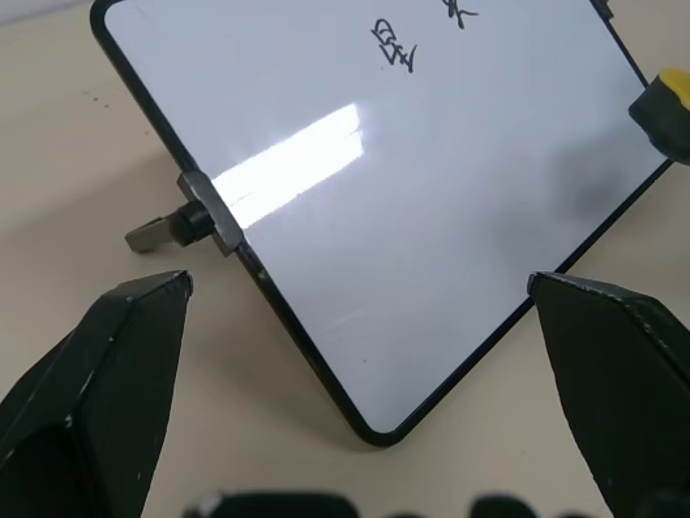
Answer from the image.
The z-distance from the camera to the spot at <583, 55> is 30 cm.
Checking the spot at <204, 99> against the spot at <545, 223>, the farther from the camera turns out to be the spot at <545, 223>.
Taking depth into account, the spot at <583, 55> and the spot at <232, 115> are 22 cm apart.
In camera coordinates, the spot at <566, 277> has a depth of 10 cm.
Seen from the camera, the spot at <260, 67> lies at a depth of 21 cm.
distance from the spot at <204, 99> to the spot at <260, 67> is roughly 3 cm
